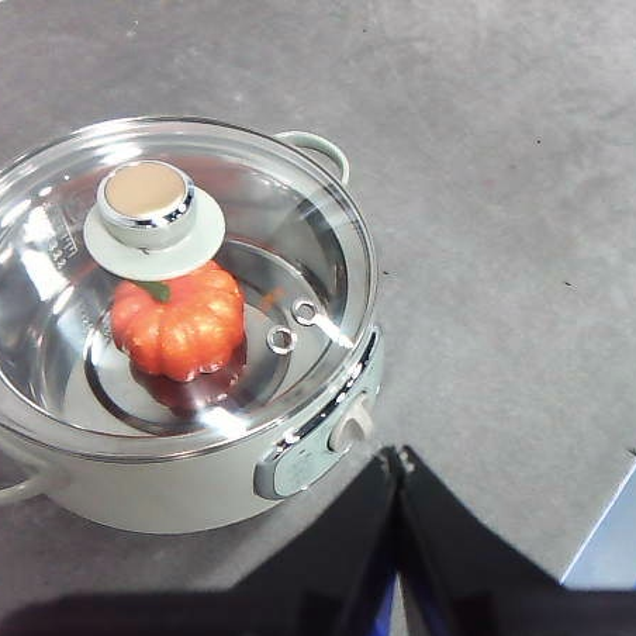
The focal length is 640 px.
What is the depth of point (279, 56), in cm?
69.5
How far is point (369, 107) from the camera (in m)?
0.666
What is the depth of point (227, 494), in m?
0.360
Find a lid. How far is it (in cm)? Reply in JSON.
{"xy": [142, 197], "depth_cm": 31.8}
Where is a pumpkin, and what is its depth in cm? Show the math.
Pixel: (177, 327)
Edges: (115, 340), (242, 311)
Size in the image = √((242 − 115)² + (340 − 311)²) = 130 px
Real size ≈ 7.6 cm
Depth = focal length × real size ÷ size in the image = 640 × 7.6 ÷ 130 = 37.4 cm
